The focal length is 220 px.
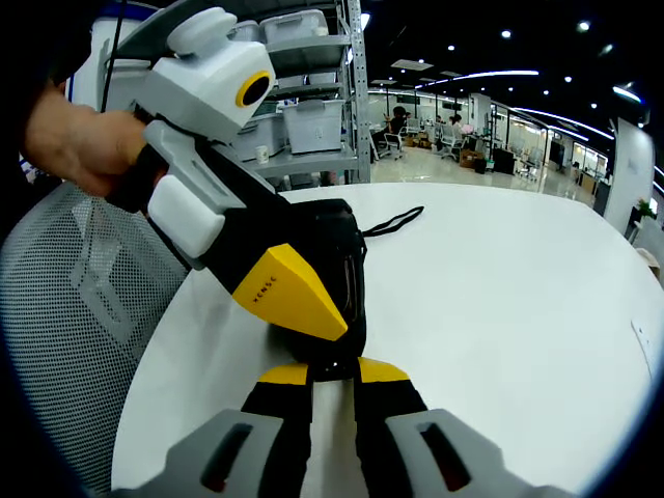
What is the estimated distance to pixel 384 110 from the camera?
184.20 inches

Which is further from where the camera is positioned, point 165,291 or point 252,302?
point 165,291

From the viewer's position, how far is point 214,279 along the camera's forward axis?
8.11 inches

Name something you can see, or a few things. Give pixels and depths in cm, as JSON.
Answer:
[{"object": "case", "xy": [336, 275], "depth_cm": 10.3}]

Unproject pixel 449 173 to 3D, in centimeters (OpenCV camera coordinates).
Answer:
(192.9, -141.2, 317.1)

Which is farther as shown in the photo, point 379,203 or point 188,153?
point 379,203

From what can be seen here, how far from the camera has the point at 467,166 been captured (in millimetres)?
3543

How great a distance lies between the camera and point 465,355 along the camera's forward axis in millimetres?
121

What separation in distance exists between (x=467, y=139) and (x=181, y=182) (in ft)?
16.812

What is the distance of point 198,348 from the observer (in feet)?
0.452

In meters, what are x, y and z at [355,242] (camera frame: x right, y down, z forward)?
(0.009, -0.007, 0.106)

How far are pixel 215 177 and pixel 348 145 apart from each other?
3.644 ft

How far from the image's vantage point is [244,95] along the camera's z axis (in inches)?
3.47

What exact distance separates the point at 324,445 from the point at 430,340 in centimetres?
9.8

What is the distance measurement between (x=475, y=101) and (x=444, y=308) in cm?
671.8

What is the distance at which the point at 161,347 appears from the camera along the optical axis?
134 mm

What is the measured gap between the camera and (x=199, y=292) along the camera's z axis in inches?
7.55

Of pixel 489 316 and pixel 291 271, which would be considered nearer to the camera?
pixel 291 271
